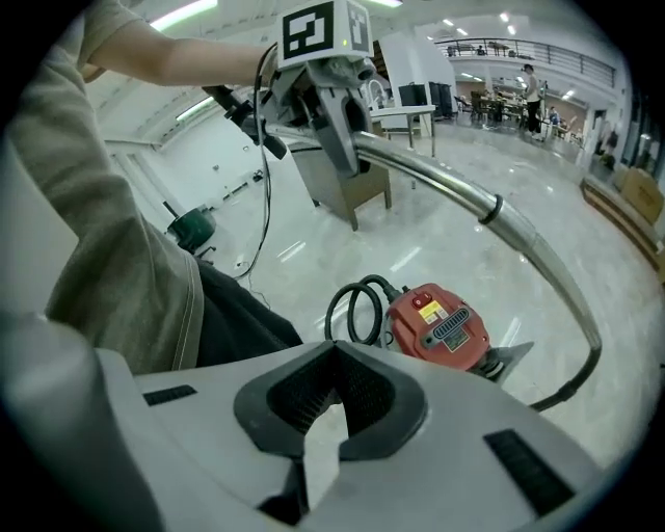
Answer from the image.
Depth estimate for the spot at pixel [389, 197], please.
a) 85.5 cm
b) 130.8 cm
b
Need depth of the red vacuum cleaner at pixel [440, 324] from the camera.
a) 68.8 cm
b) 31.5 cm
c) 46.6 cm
b
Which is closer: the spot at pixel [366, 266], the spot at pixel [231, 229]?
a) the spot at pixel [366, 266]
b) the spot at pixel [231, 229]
a
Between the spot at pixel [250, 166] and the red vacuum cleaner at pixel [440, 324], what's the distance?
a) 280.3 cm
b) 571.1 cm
b
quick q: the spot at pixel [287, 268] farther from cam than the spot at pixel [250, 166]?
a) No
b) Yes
a
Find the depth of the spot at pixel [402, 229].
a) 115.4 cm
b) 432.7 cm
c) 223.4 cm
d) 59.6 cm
a
